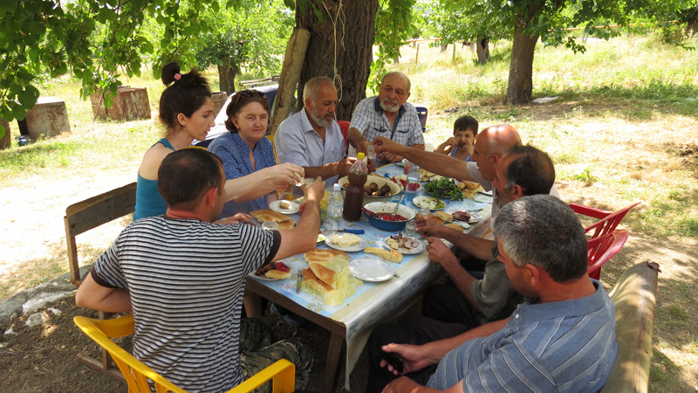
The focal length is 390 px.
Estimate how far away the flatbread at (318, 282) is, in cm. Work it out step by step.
Edges: (303, 269), (329, 291)
Actual span ≈ 18.3 cm
Span in the image = √((329 − 303)² + (291 − 269)²) = 34 px
Distance from the camera = focal length × actual span / span in the image = 390 × 18.3 / 34 = 209.9 cm
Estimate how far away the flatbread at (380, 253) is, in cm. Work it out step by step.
Edges: (365, 247), (402, 259)
Actual span ≈ 24.4 cm
Span in the image = √((402 − 365)² + (259 − 247)²) = 39 px
Distance from the camera = focal length × actual span / span in the image = 390 × 24.4 / 39 = 244.0 cm
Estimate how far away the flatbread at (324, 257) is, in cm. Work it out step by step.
Edges: (303, 255), (350, 257)
Actual span ≈ 28.3 cm
Span in the image = √((350 − 303)² + (257 − 255)²) = 47 px
Distance from the camera = focal length × actual span / span in the image = 390 × 28.3 / 47 = 234.8 cm
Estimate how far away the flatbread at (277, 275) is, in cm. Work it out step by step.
Edges: (264, 274), (290, 274)
Actual span ≈ 14.2 cm
Span in the image = 290 − 264 = 26 px
Distance from the camera = focal length × actual span / span in the image = 390 × 14.2 / 26 = 213.0 cm
